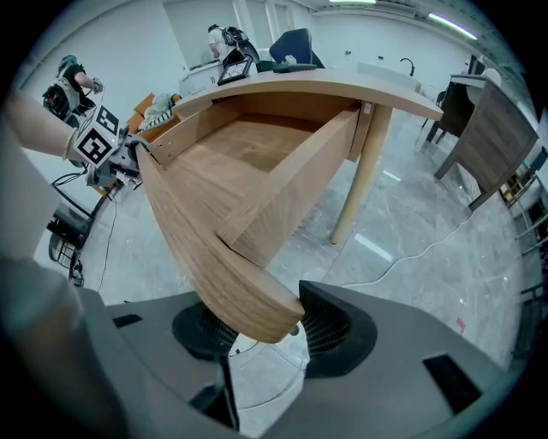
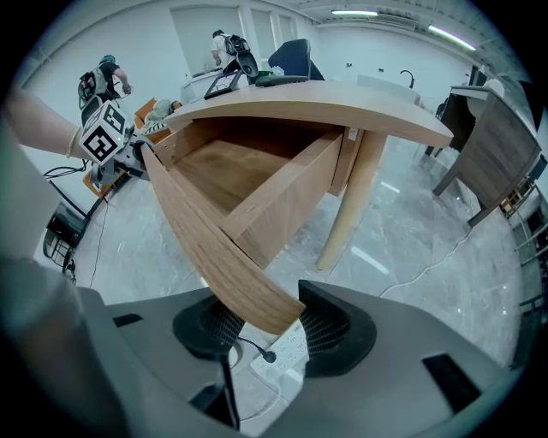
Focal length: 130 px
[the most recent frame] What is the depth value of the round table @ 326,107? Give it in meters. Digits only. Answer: 0.073
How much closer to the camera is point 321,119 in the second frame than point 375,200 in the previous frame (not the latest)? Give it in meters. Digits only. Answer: 0.422
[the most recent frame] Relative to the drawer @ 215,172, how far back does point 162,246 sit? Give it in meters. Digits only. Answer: 0.370
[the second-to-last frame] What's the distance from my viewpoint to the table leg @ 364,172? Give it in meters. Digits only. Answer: 0.219
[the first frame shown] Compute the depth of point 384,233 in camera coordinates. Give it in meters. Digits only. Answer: 0.430
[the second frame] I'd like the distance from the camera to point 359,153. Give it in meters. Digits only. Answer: 0.140
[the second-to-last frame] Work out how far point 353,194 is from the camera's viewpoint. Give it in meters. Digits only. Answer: 0.270
